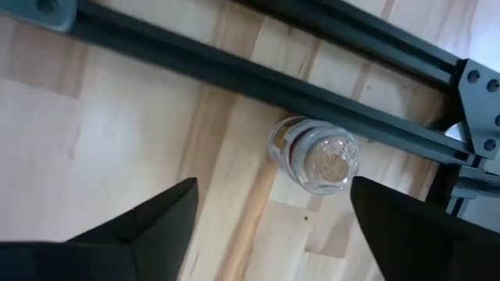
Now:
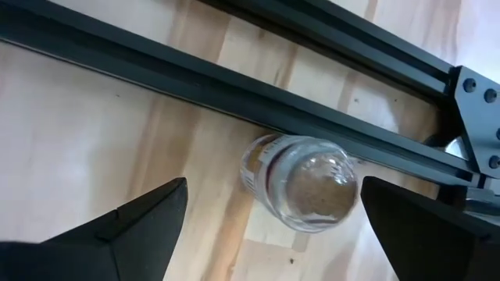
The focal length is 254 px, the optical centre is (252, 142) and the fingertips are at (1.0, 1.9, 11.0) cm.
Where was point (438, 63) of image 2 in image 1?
[446, 56]
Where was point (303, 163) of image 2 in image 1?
[318, 143]
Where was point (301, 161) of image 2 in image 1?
[317, 142]
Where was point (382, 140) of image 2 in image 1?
[388, 124]
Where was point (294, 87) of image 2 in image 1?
[316, 76]
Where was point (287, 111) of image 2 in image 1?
[308, 98]
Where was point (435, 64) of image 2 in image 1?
[443, 57]
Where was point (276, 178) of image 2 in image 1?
[297, 153]
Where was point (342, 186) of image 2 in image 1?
[347, 161]
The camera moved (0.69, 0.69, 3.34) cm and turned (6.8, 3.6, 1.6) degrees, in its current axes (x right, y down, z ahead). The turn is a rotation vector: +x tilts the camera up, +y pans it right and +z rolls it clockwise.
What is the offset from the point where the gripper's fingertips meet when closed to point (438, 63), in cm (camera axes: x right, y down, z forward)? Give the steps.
In image 1: (446, 56)
Lens distortion: small
Without the rotation = (446, 56) rotated by (-6.8, -3.6, -1.6) degrees = (414, 87)
Parallax in x = 414 − 438 = -24 px
Pixels from centre = 414 − 252 = 162 px
Depth = (focal length × move right − pixels from centre × move ahead) / parallax = (254 × 0.69 − 162 × 3.34) / (-24) = (175.26 − 541.08) / (-24) = -365.82 / (-24) = 15.2 cm
Right of the camera ≈ 11.3 cm
Down from the camera ≈ -4.8 cm
From the fingertips = (right, down, depth) − fingertips = (11.3, -4.8, 15.2) − (1.0, 1.9, 11.0) = (10.3, -6.7, 4.2) cm
Between the fingers? no
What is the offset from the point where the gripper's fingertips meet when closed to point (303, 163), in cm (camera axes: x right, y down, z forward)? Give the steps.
In image 1: (318, 143)
Lens distortion: small
Without the rotation = (318, 143) rotated by (-6.8, -3.6, -1.6) degrees = (302, 171)
Parallax in y = 171 − 163 = 8 px, too small to triangulate
Estimated depth ≈ 9.8 cm
Right of the camera = (x − centre x) × depth / focal length = (303 − 252) × 9.8 / 254 = 2.0 cm
Down from the camera = (y − centre y) × depth / focal length = (163 − 142) × 9.8 / 254 = 0.8 cm
From the fingertips = (right, down, depth) − fingertips = (2.0, 0.8, 9.8) − (1.0, 1.9, 11.0) = (1.0, -1.1, -1.2) cm
Between the fingers? maybe
